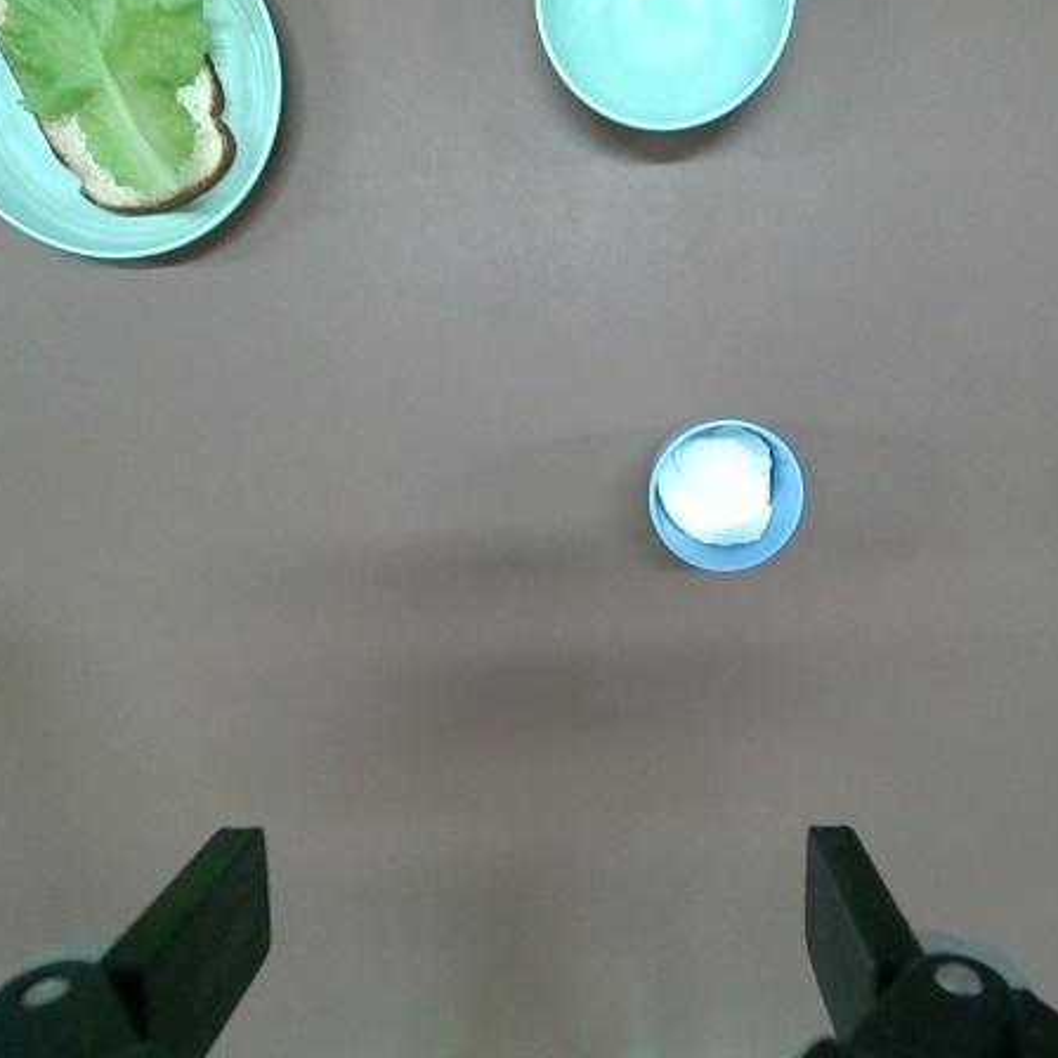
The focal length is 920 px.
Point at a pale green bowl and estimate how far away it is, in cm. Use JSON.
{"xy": [667, 20], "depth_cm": 51.3}
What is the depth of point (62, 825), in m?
0.61
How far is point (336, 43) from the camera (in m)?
0.52
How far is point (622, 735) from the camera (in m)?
0.60
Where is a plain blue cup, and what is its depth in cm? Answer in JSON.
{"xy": [787, 485], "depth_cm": 50.9}
